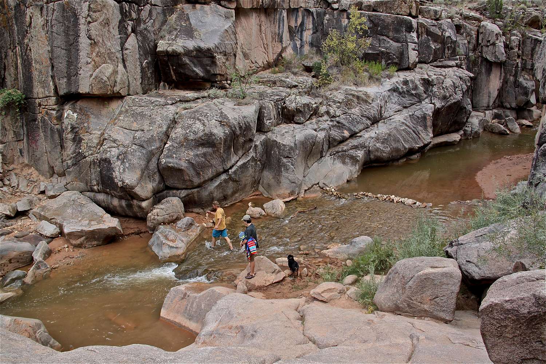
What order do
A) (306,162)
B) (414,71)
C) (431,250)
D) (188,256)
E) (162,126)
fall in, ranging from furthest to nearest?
(414,71), (306,162), (162,126), (188,256), (431,250)

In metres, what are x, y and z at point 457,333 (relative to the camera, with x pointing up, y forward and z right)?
(-1.78, 4.30, 2.17)

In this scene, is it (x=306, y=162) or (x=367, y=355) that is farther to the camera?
(x=306, y=162)

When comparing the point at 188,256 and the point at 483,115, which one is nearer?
the point at 188,256

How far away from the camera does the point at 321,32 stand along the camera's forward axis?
17.7 m

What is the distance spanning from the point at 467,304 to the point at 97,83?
35.8 feet

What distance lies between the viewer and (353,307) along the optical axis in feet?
19.0

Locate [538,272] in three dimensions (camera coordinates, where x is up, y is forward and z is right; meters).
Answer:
(-0.86, 3.46, 2.51)

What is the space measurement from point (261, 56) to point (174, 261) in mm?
10904

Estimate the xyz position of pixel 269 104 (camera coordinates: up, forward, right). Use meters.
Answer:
(2.71, 12.84, -0.11)

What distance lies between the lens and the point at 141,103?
37.4ft

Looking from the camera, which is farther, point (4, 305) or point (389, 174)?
point (389, 174)

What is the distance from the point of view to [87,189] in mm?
10734

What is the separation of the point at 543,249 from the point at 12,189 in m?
13.0

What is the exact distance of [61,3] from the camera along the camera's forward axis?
417 inches

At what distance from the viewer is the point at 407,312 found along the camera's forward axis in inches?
199

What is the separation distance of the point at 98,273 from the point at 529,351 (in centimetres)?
808

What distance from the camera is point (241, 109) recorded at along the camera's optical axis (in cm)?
1193

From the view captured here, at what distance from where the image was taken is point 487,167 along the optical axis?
1512 centimetres

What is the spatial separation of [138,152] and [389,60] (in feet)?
42.3

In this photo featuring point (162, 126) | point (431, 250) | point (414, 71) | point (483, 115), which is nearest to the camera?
point (431, 250)

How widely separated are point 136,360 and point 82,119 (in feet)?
29.2

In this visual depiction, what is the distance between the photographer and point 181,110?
1131cm
